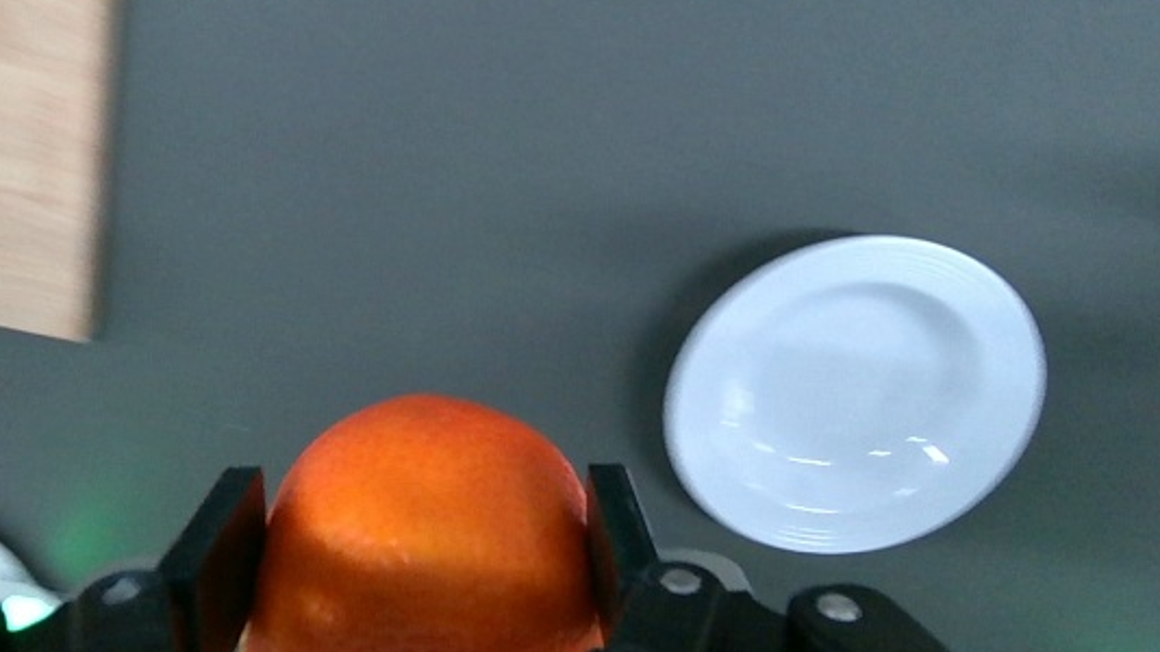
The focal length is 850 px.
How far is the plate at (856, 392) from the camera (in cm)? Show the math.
Physical size: about 22.7 cm
Edges: (667, 394), (1043, 394)
Size in the image = 1043 - 667 = 376 px
Depth = focal length * physical size / size in the image = 850 * 22.7 / 376 = 51.3 cm
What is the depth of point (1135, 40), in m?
0.459
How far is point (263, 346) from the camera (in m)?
0.530
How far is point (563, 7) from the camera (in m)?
0.457
